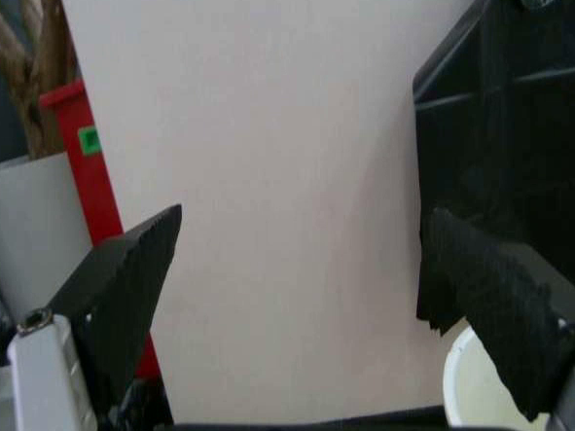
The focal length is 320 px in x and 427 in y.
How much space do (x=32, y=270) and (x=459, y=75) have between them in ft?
3.002

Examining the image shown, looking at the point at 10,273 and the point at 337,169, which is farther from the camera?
the point at 10,273

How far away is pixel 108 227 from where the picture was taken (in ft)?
2.186

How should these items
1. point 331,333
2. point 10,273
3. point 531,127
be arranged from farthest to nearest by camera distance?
point 10,273 → point 331,333 → point 531,127

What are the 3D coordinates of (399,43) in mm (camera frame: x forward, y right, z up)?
(437, 156, 179)

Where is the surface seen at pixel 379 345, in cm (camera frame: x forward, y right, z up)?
(55.3, 16.3, -17.2)

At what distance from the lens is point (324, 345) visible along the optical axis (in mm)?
557

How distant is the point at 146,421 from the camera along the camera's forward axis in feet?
2.259

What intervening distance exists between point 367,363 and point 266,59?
420 mm

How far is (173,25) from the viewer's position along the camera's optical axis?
0.440m

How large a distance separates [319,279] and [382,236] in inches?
4.52

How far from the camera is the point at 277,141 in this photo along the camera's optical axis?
47.5 cm

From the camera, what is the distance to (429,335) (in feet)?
1.797

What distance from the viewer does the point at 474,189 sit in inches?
17.56

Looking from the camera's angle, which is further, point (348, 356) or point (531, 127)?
point (348, 356)

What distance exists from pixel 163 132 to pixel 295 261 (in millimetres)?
257

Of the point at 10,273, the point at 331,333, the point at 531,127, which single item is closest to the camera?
the point at 531,127

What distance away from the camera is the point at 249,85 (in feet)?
1.497

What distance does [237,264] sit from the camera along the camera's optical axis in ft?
1.723

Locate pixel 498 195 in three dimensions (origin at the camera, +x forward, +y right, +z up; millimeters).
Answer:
(457, 306, 22)

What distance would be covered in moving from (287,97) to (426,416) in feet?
1.626

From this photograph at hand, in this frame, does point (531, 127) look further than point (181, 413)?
No

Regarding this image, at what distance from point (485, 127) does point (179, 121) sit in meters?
0.435
